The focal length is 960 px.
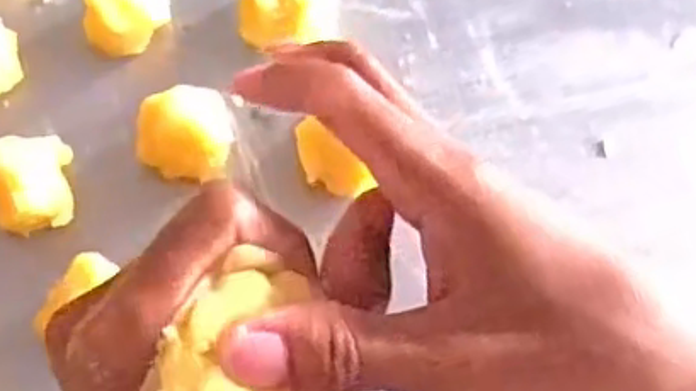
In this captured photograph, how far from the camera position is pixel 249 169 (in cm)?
34.6

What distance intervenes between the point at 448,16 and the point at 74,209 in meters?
0.164

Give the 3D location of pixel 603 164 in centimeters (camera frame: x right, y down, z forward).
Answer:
(9.4, -1.2, 36.2)

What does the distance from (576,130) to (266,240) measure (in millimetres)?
172

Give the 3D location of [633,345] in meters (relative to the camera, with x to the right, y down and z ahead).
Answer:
(0.063, 0.033, 0.222)

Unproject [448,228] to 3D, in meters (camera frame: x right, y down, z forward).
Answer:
(0.023, 0.007, 0.228)

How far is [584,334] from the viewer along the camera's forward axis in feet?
0.726

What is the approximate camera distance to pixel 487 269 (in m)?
0.225

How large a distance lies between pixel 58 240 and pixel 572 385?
193mm

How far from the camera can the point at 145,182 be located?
13.60 inches

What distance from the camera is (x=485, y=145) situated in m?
0.363

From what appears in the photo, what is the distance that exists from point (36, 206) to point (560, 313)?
18.0 centimetres

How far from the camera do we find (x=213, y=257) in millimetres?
230

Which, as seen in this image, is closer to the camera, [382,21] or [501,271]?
[501,271]

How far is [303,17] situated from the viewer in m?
0.352

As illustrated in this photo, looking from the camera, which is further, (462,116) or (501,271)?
(462,116)

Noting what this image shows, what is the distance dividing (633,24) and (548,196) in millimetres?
86

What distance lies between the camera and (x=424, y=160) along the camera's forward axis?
0.757ft

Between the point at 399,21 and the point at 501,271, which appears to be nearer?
the point at 501,271

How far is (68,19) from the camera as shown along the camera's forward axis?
0.365 meters

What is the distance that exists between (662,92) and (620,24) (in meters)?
0.033
